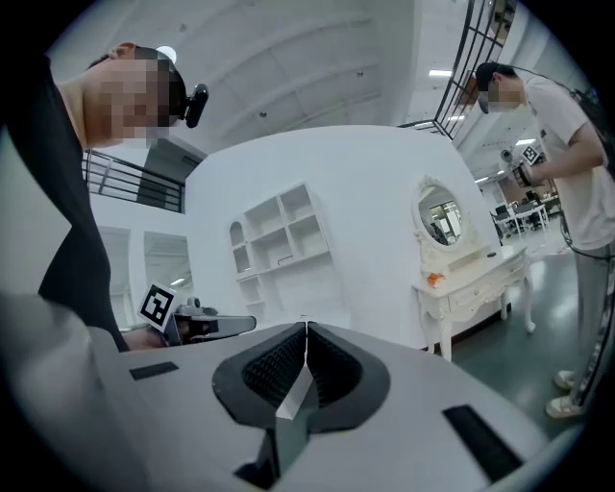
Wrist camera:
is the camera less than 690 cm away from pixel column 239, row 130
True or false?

True.

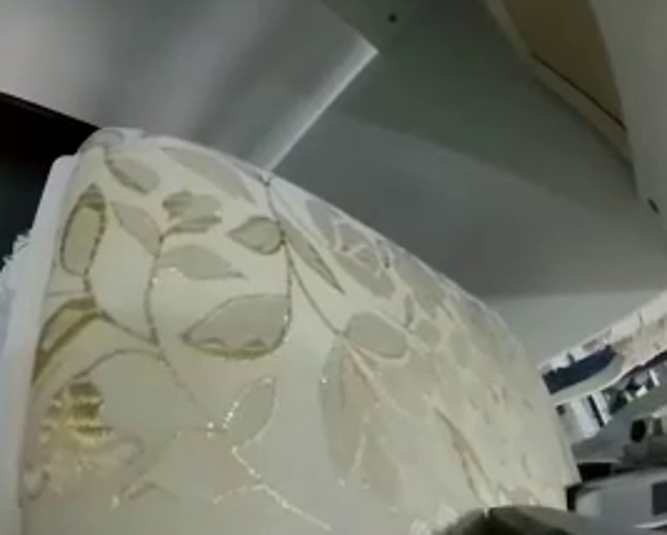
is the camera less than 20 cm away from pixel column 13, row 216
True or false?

False.

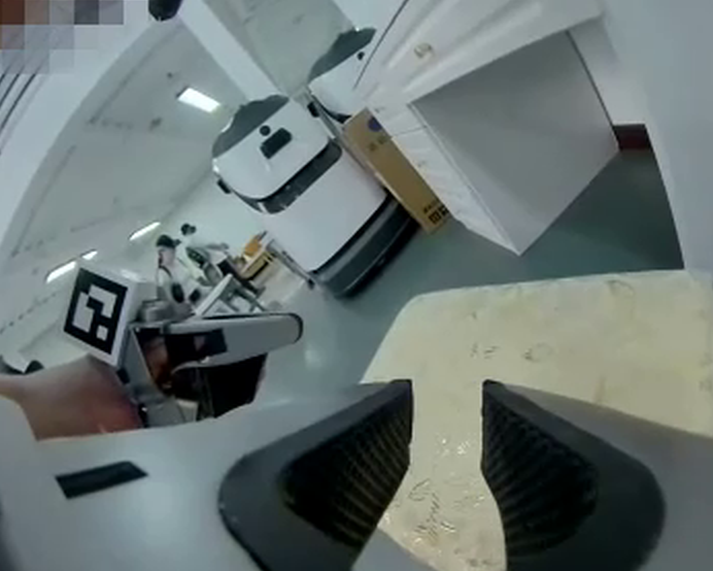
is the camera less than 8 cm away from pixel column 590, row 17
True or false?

False.

